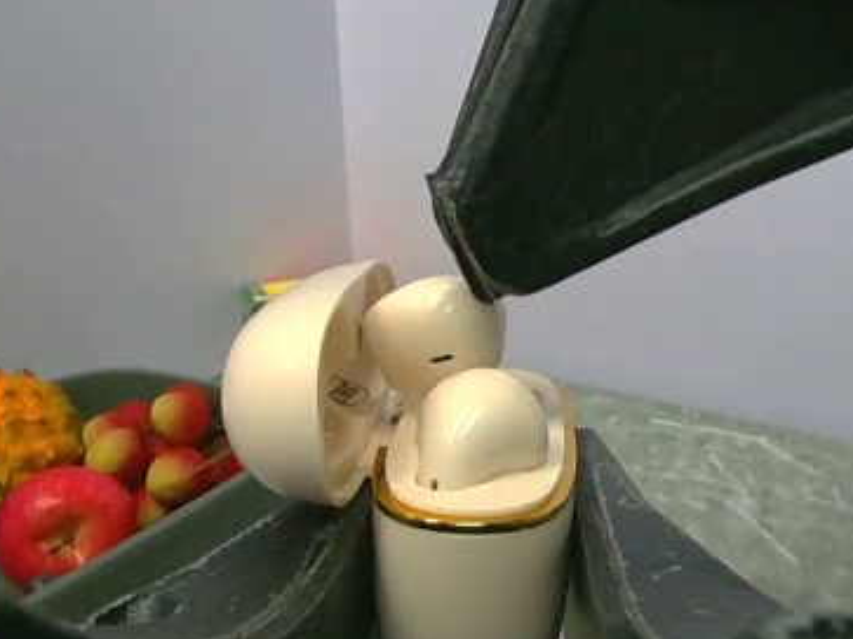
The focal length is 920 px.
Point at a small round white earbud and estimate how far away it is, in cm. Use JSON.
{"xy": [428, 332], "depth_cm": 10.9}
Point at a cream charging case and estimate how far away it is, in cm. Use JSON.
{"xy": [471, 560], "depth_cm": 9.1}
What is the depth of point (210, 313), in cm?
90.4
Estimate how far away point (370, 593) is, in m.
0.101
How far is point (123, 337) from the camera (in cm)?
83.2
